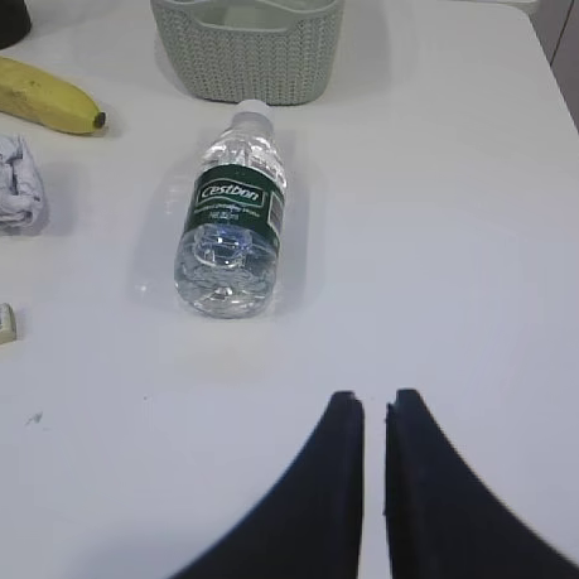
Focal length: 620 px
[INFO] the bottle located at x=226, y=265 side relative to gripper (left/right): left
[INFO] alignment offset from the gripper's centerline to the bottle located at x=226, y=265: left 80 millimetres, down 67 millimetres
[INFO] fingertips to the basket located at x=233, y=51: left 100 millimetres, up 34 millimetres, forward 417 millimetres
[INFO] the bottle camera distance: 356 millimetres
